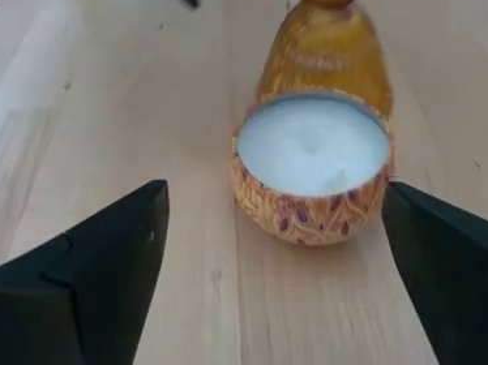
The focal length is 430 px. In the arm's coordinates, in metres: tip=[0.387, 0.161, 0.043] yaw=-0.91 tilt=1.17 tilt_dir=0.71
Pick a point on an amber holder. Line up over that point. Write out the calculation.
Amber holder: at (328, 20)
Spot straight below the gripper: (291, 302)
Error right in the picture ≈ 0.025 m
Error up in the picture ≈ 0.089 m
Picture right, in the arm's axes = (cos(yaw), sin(yaw)) = (cos(-0.91), sin(-0.91)) = (0.614, -0.790)
Picture up, in the arm's axes = (-sin(yaw), cos(yaw)) = (0.790, 0.614)
Move = error right × picture right + error up × picture up = 0.025 × (0.614, -0.790) + 0.089 × (0.790, 0.614) = (0.086, 0.035) m
New position = tip + move = (0.387, 0.161) + (0.086, 0.035) = (0.473, 0.196) m
Length of the move = √(0.086² + 0.035²) = 0.093 m
Lined up already (within 0.02 m)? 0.093 ≥ 0.02, so no
